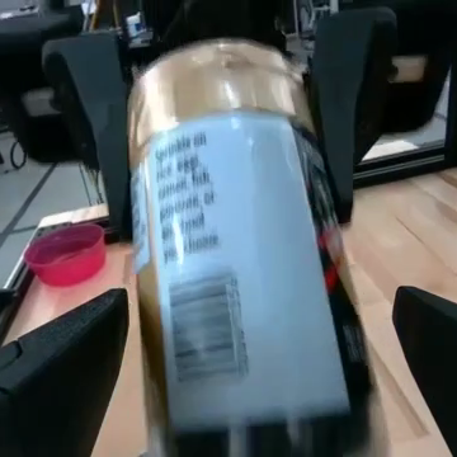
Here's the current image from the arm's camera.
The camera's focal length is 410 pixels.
[request] what move, relative to the hand itself, reaches the cylindrical food can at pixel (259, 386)
Measure in m. Answer in a sentence.
[reply] The move that takes the tool tip to the cylindrical food can, in its own frame, is 0.003 m left, 0.000 m down and 0.031 m back.
[request] Is the white label at pixel (253, 362) less than 0.05 m from where the fingers end?
[reply] Yes.
